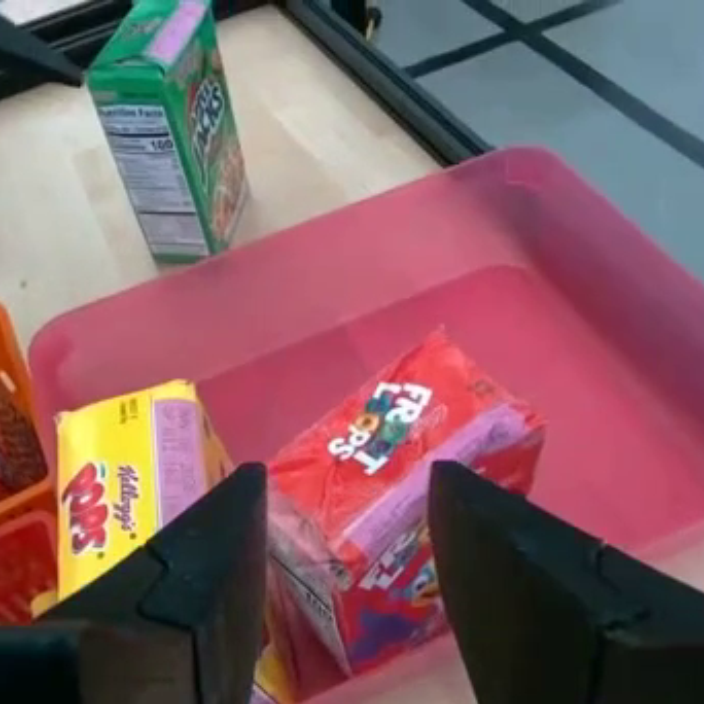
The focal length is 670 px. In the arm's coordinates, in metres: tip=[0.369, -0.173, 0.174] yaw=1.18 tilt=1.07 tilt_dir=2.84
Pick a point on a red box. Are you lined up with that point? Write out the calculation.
Red box: pixel (412, 495)
Spot straight below the gripper: (375, 676)
Gap right in the picture: about 0.013 m
Gap up in the picture: about 0.024 m
Picture right, in the arm's axes = (cos(yaw), sin(yaw)) = (cos(1.18), sin(1.18)) = (0.381, 0.925)
Picture up, in the arm's axes = (-sin(yaw), cos(yaw)) = (-0.925, 0.381)
Move = gap right * picture right + gap up * picture up = 0.013 * (0.381, 0.925) + 0.024 * (-0.925, 0.381) = (-0.017, 0.021) m
Target = tip + move = (0.369, -0.173) + (-0.017, 0.021) = (0.352, -0.152) m
Distance to move = sqrt((-0.017)^2 + 0.021^2) = 0.027 m
Lined up (within 0.02 m)? 0.027 >= 0.02, so no
